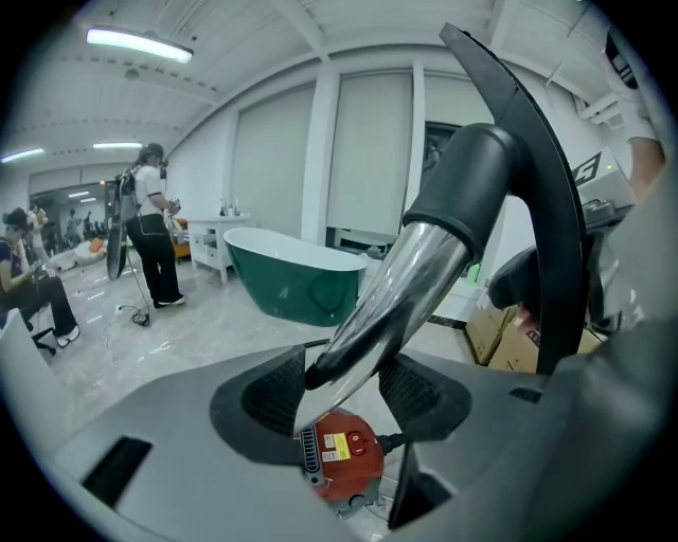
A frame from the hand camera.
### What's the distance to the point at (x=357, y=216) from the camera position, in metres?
The camera is separated from the point at (x=357, y=216) by 1.58 m.

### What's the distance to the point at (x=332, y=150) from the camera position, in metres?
The camera is separated from the point at (x=332, y=150) by 1.46 m.

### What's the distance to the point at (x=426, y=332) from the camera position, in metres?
The camera is separated from the point at (x=426, y=332) by 1.25 m.

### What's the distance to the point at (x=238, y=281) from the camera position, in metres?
The camera is separated from the point at (x=238, y=281) by 1.78 m.

